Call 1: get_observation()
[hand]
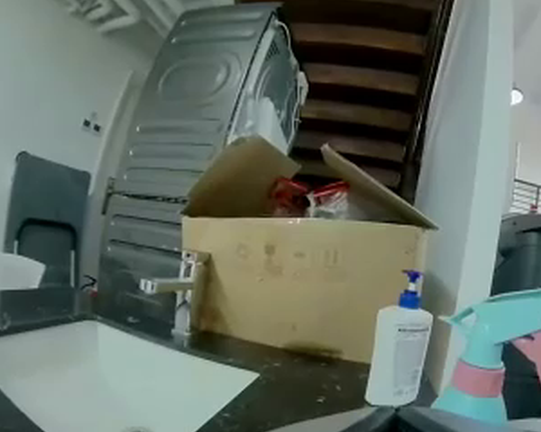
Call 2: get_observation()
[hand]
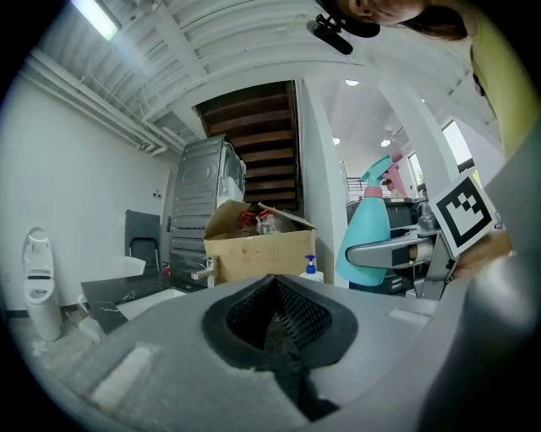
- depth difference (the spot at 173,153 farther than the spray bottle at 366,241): 81 inches.
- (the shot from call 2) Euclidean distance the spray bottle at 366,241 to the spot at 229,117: 79 inches.
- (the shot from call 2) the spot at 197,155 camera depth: 39 inches.
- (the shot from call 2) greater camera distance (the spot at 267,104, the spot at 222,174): The spot at 267,104.
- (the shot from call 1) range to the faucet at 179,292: 22 inches.
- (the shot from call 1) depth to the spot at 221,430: 10 inches.
